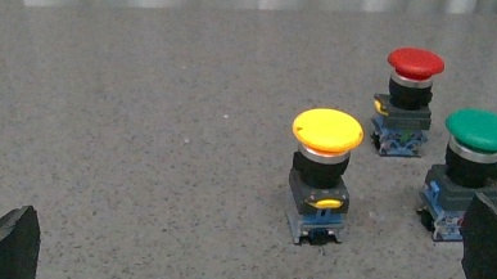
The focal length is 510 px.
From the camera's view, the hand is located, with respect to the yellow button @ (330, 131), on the left.
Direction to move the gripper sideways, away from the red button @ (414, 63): left.
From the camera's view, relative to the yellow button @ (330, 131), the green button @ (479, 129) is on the right.
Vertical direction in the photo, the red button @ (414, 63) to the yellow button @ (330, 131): down.
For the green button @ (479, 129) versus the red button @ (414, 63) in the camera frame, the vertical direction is down.
